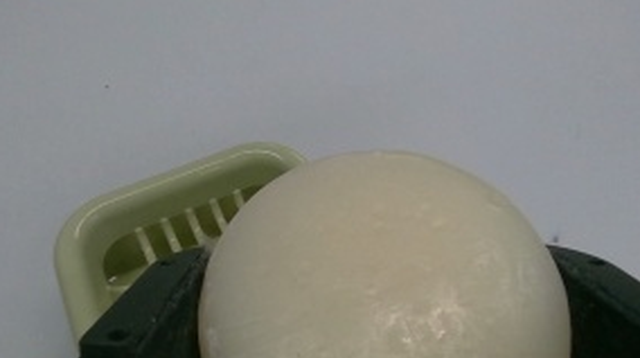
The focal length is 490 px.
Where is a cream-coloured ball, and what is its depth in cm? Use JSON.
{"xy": [386, 320], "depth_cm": 7.2}
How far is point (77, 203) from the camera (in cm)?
19.0
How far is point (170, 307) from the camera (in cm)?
7.6
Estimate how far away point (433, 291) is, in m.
0.07
